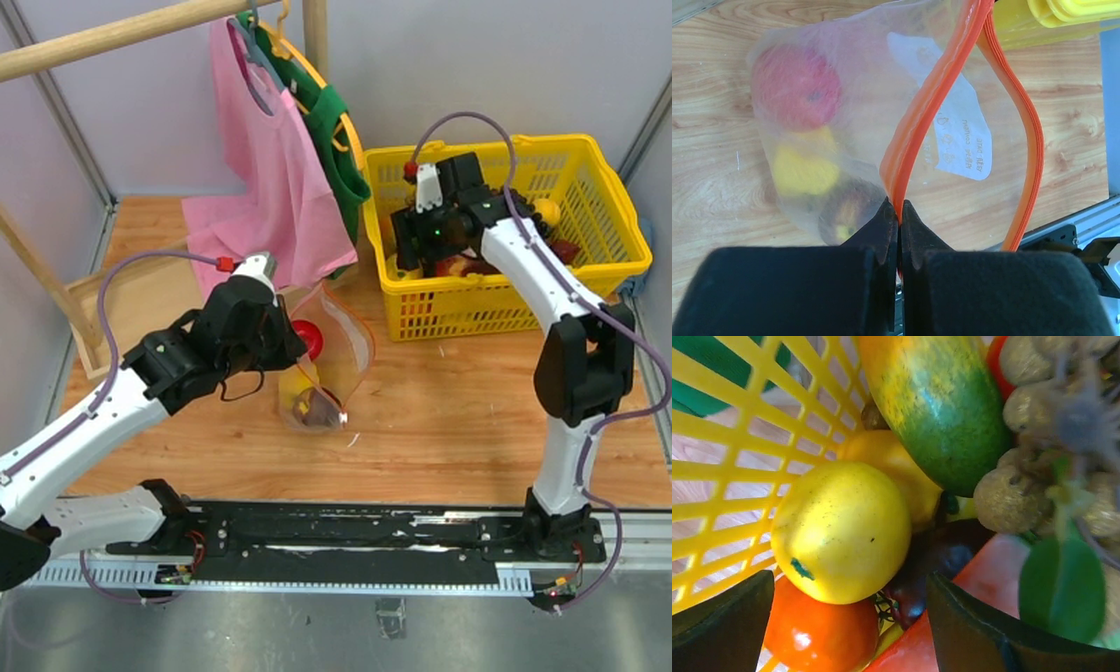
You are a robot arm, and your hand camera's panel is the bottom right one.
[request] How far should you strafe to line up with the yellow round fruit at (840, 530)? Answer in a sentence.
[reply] The off-center distance of the yellow round fruit at (840, 530) from the gripper centerline is 0.4 centimetres to the left.
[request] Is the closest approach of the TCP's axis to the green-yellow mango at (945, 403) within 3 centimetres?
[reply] No
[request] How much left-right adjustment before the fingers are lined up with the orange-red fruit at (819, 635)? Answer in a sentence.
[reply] The left/right gap between the gripper fingers and the orange-red fruit at (819, 635) measures 2.0 centimetres to the left.
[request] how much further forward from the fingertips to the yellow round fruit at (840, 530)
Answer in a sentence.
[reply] The remaining forward travel before the fingers are even with the yellow round fruit at (840, 530) is 2.4 centimetres.
